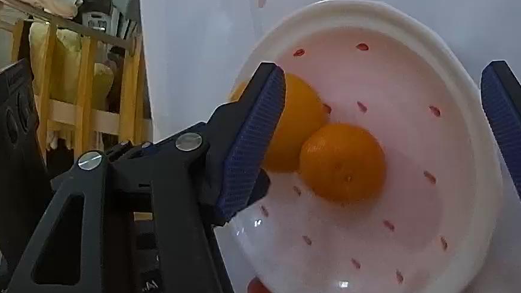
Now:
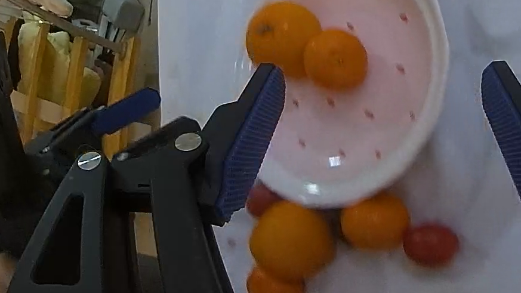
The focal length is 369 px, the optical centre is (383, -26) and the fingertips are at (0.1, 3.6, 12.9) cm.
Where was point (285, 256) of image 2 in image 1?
out of view
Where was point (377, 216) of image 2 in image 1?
out of view
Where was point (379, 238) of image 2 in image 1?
out of view
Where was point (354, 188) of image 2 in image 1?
out of view
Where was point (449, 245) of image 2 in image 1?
out of view
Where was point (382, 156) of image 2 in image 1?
[405, 282]
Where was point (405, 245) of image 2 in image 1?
out of view
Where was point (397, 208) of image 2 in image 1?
out of view
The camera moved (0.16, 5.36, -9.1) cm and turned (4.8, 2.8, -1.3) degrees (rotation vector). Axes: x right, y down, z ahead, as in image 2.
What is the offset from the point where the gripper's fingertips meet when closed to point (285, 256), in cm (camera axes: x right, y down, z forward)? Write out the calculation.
Match in image 1: out of view, so can't triangulate
Depth ≈ 18.0 cm
Right of the camera ≈ -6.3 cm
Down from the camera ≈ 18.2 cm
From the fingertips = (right, down, depth) − fingertips = (-6.3, 18.2, 18.0) − (0.1, 3.6, 12.9) = (-6.4, 14.6, 5.1) cm
Between the fingers? no
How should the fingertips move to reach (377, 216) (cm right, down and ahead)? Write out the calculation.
Match in image 1: out of view, so can't triangulate
Depth ≈ 18.4 cm
Right of the camera ≈ -0.4 cm
Down from the camera ≈ 14.3 cm
From the fingertips = (right, down, depth) − fingertips = (-0.4, 14.3, 18.4) − (0.1, 3.6, 12.9) = (-0.5, 10.7, 5.5) cm
Between the fingers? no
